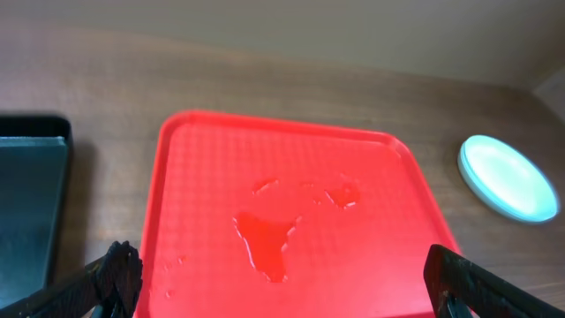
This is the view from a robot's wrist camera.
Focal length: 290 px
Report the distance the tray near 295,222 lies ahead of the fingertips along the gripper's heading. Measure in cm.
22.5 centimeters.
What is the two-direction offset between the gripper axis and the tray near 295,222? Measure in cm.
Right 1.6 centimeters / down 16.1 centimeters.
